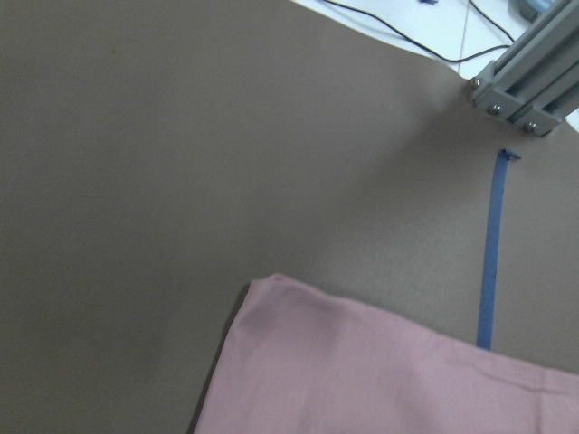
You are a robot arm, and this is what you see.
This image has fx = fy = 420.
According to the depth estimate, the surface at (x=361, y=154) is 11.3 inches from the camera.
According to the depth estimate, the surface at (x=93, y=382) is 7.6 inches from the camera.
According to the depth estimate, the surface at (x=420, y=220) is 10.9 inches from the camera.
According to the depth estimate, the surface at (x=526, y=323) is 10.5 inches from the camera.
